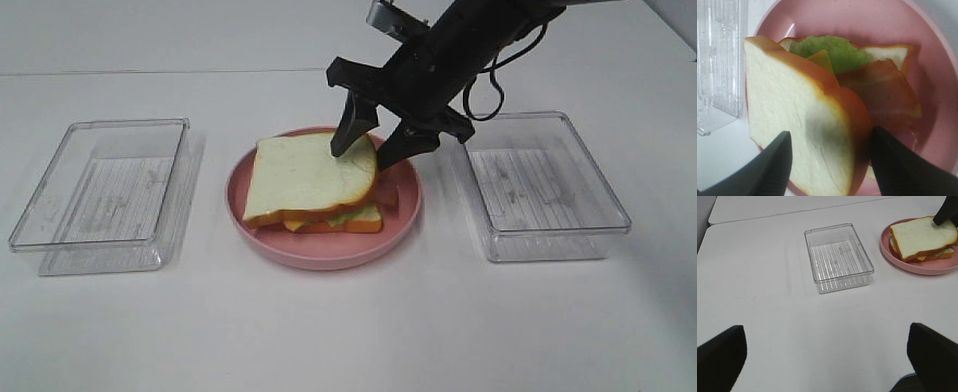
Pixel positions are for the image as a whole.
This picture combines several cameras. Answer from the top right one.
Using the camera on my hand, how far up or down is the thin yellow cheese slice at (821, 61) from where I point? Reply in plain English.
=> Estimate: 3.9 cm up.
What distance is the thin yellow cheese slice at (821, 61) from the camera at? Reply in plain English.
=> About 14.9 cm.
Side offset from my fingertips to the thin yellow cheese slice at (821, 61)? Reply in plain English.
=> 0.4 cm to the left or so.
